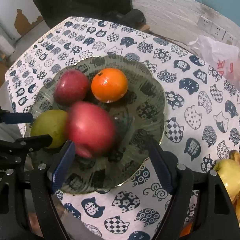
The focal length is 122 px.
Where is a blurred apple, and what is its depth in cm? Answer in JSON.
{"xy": [91, 128], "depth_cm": 14.3}
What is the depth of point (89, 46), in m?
0.319
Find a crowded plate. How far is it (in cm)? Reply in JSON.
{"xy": [152, 94], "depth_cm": 20.9}
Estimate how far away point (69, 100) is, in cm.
20.3
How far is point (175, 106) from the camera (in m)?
0.181
